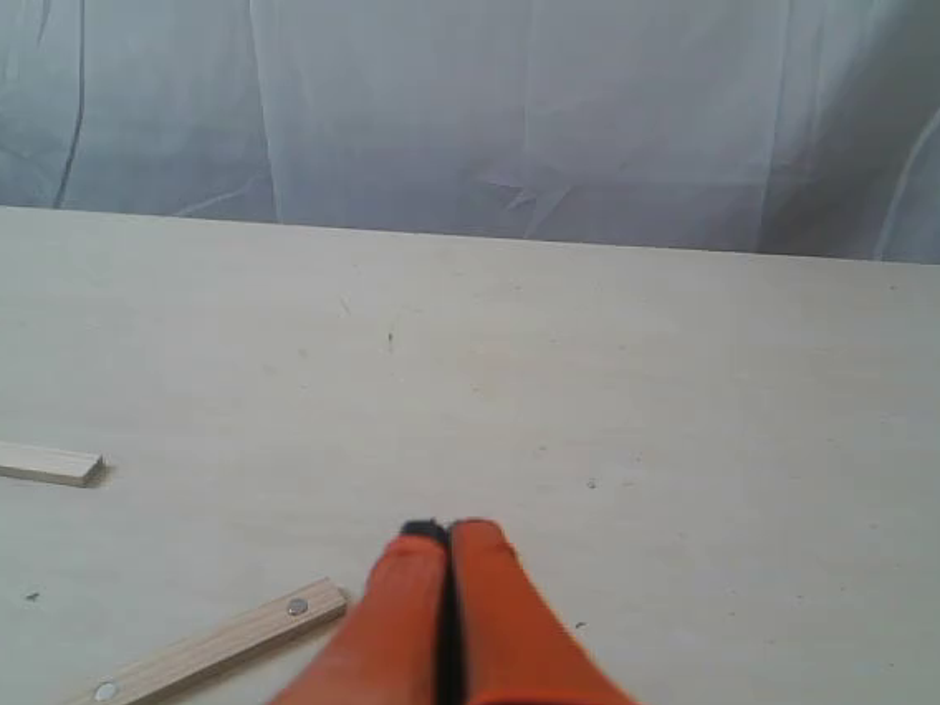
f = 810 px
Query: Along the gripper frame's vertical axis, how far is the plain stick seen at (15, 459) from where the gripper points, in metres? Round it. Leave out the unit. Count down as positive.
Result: 0.12
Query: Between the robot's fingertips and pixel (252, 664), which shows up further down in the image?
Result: pixel (252, 664)
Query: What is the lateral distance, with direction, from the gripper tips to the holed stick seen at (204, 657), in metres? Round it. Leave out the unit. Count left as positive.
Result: 0.10
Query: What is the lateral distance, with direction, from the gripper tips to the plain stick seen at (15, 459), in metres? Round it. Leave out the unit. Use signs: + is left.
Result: 0.21
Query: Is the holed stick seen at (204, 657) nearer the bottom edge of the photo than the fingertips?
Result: yes
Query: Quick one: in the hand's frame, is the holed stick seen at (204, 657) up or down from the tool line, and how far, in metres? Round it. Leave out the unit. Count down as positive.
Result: 0.15
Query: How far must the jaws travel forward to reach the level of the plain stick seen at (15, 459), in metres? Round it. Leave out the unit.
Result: 0.27
